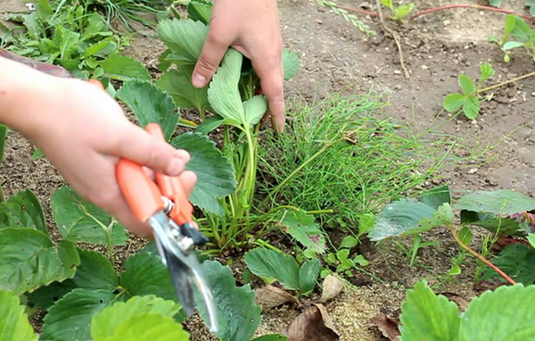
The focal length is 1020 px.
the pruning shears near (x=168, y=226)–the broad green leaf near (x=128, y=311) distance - 75 millimeters
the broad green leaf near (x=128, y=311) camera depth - 705 millimeters
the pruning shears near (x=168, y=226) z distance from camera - 675 millimeters
